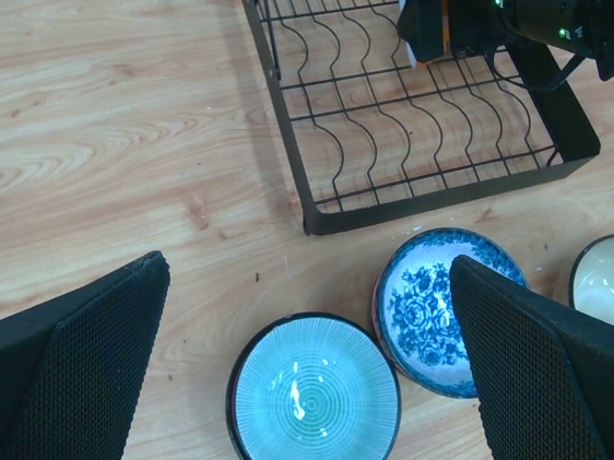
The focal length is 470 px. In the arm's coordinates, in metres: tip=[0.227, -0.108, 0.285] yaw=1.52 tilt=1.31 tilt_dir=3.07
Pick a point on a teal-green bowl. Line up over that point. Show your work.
Teal-green bowl: at (315, 393)
Where the gripper would land: (281, 349)
Error right in the picture ≈ 0.026 m
Error up in the picture ≈ -0.028 m
Picture right, in the arm's axes = (cos(yaw), sin(yaw)) = (cos(1.52), sin(1.52)) = (0.051, 0.999)
Picture up, in the arm's axes = (-sin(yaw), cos(yaw)) = (-0.999, 0.051)
Move = error right × picture right + error up × picture up = 0.026 × (0.051, 0.999) + (-0.028) × (-0.999, 0.051) = (0.029, 0.025) m
New position = tip + move = (0.227, -0.108) + (0.029, 0.025) = (0.256, -0.083) m
Length of the move = √(0.029² + 0.025²) = 0.038 m
Lined up to begin with (within 0.02 m)? 0.038 ≥ 0.02, so no
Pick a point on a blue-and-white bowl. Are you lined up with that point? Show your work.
Blue-and-white bowl: at (434, 313)
Where the gripper would land: (281, 349)
Error right in the picture ≈ 0.122 m
Error up in the picture ≈ 0.036 m
Picture right, in the arm's axes = (cos(yaw), sin(yaw)) = (cos(1.52), sin(1.52)) = (0.051, 0.999)
Picture up, in the arm's axes = (-sin(yaw), cos(yaw)) = (-0.999, 0.051)
Move = error right × picture right + error up × picture up = 0.122 × (0.051, 0.999) + 0.036 × (-0.999, 0.051) = (-0.030, 0.124) m
New position = tip + move = (0.227, -0.108) + (-0.030, 0.124) = (0.197, 0.016) m
Length of the move = √((-0.030)² + 0.124²) = 0.128 m
Lined up (within 0.02 m)? 0.128 ≥ 0.02, so no
